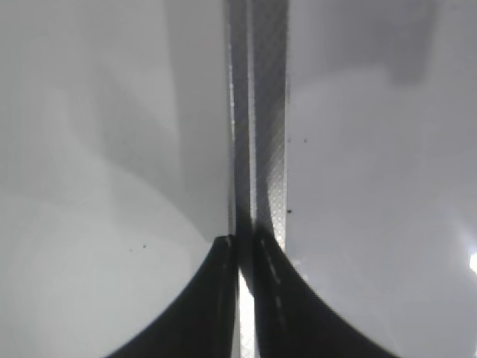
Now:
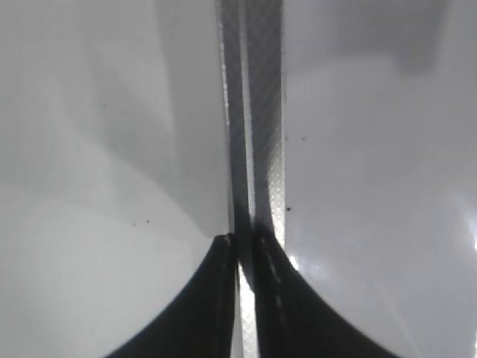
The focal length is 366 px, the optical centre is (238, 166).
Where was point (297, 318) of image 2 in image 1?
on the gripper
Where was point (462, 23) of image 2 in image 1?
[451, 73]
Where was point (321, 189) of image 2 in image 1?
[322, 226]
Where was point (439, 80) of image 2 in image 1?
[431, 125]
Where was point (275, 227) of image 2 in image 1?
moved
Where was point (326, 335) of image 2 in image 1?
on the gripper
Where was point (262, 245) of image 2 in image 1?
on the gripper
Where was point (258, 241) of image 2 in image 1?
on the gripper
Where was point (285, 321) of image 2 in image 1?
on the gripper
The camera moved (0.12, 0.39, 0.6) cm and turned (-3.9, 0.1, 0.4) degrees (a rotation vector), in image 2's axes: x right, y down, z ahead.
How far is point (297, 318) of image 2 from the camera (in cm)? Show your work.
Same point in image 1: it moves with the camera, so can't triangulate
Depth ≈ 7.3 cm
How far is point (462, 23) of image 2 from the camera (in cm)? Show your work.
Same point in image 1: (451, 73)
Lens distortion: small
With the camera's turn undone = (451, 73) rotated by (3.9, -0.1, -0.4) degrees = (454, 45)
Shift in y = 45 - 23 = 22 px
Pixels from centre = 45 - 166 = -121 px
Depth = (focal length · move down - pixels from centre · move ahead) / shift = (366 · 0.39 - (-121) · 0.6) / 22 = (142.74 - (-72.6)) / 22 = 215.34 / 22 = 9.8 cm
